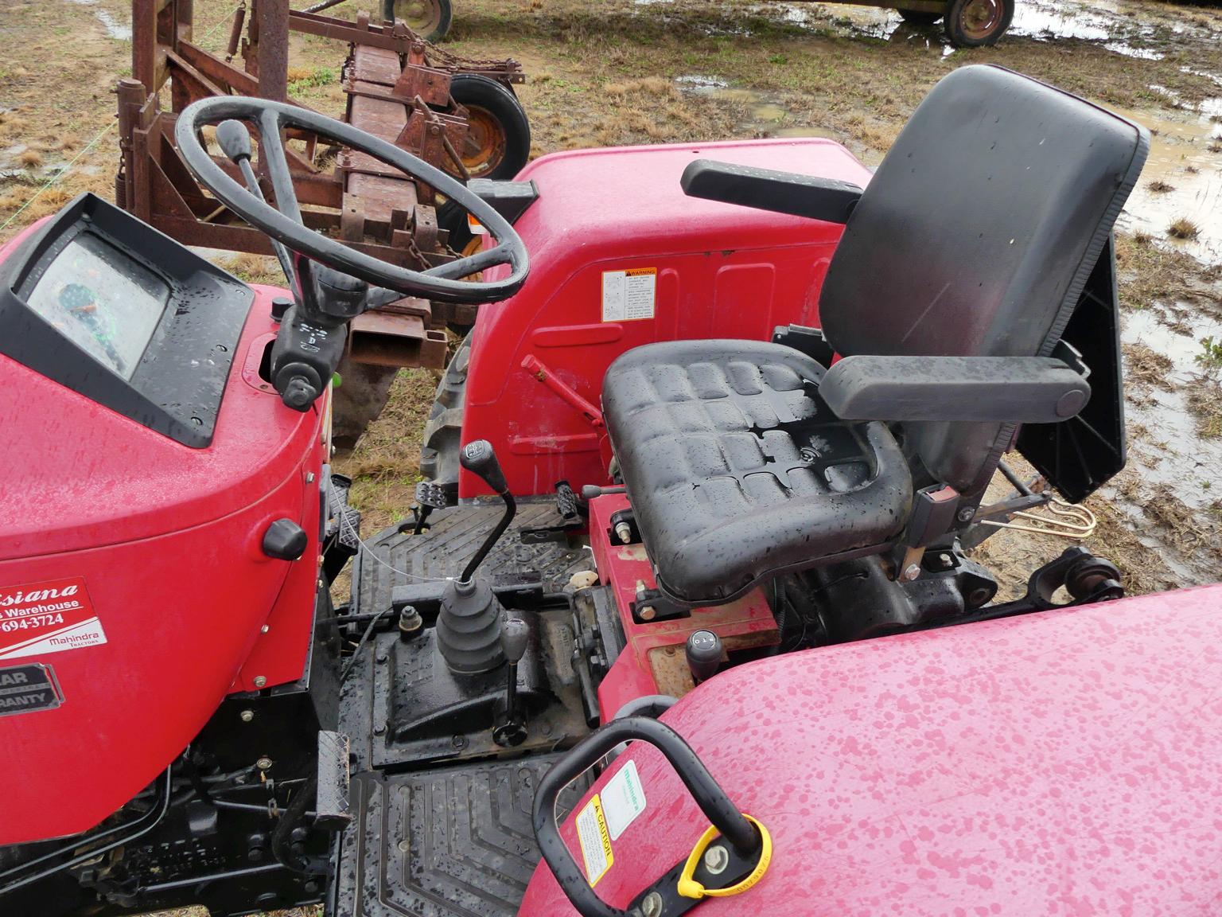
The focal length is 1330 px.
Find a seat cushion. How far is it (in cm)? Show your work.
Pixel: (745, 465)
Opposite edges: (603, 399), (896, 533)
Apparent size = √((896 - 603)² + (533 - 399)²) = 322 px
True size ≈ 43.8 cm
Depth = focal length × true size / apparent size = 1330 × 43.8 / 322 = 180.9 cm
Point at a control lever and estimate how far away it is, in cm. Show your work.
Pixel: (242, 160)
Opposite edges: (225, 121), (298, 290)
Apparent size = √((298 - 225)² + (290 - 121)²) = 184 px
True size ≈ 21.4 cm
Depth = focal length × true size / apparent size = 1330 × 21.4 / 184 = 154.7 cm
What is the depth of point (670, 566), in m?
1.682
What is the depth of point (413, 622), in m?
1.967
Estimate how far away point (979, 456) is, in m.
1.722
